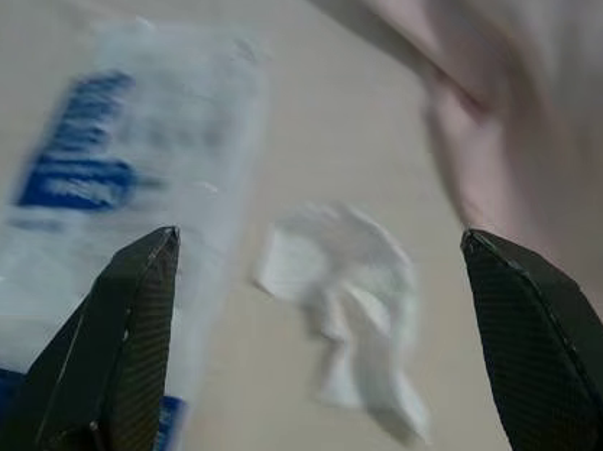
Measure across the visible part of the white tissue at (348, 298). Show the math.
True size ≈ 15.3 cm
Edges: (299, 208), (425, 440)
Size in the image = √((425 - 299)² + (440 - 208)²) = 264 px
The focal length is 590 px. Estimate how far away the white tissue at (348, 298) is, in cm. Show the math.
Distance from the camera = focal length × true size / size in the image = 590 × 15.3 / 264 = 34.2 cm
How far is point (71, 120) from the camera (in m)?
0.45
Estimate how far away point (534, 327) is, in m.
0.08
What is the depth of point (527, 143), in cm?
36.6
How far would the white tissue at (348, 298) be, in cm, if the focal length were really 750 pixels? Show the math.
Distance from the camera = focal length × true size / size in the image = 750 × 15.3 / 264 = 43.5 cm
